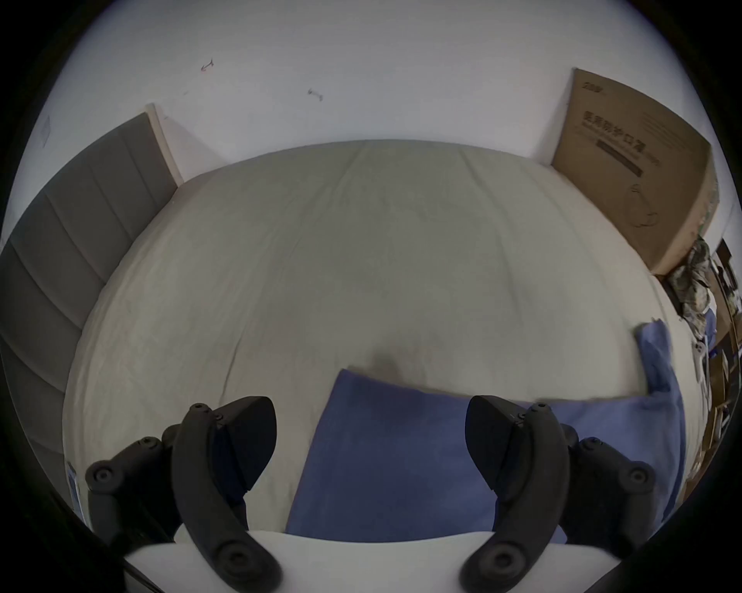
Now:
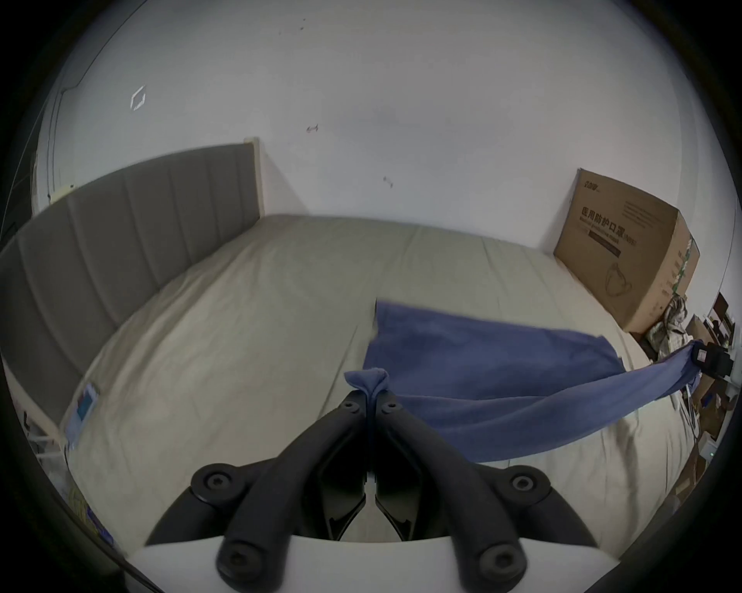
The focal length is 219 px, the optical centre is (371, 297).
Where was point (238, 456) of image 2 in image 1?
out of view
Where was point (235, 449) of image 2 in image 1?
out of view
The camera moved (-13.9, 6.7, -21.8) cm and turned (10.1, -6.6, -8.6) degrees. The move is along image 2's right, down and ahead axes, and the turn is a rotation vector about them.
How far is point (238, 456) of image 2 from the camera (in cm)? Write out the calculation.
Same point in image 1: out of view, so can't triangulate
Depth by eye ≈ 18.5 cm
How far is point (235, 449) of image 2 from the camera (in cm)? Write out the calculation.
Same point in image 1: out of view, so can't triangulate
Depth by eye ≈ 19.2 cm
